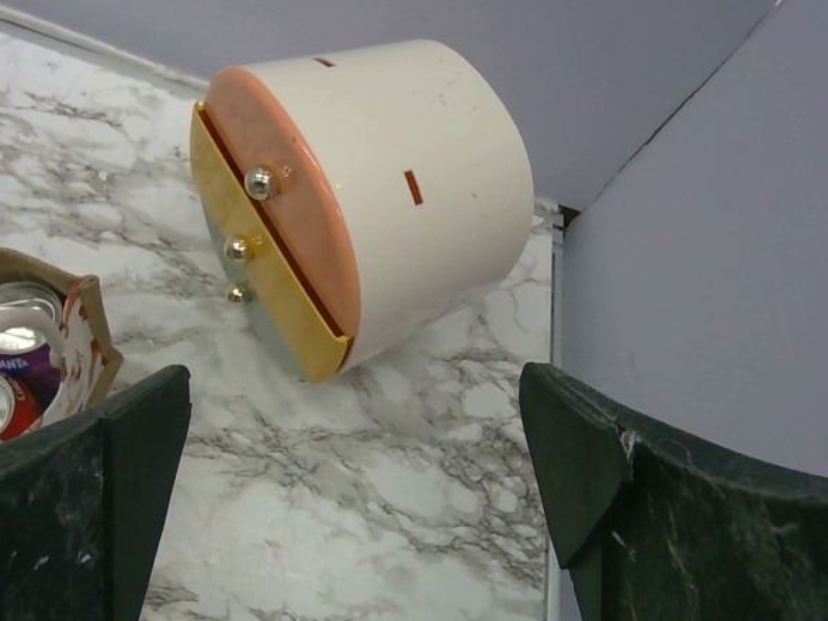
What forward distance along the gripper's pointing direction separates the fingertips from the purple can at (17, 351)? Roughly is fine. 13 cm
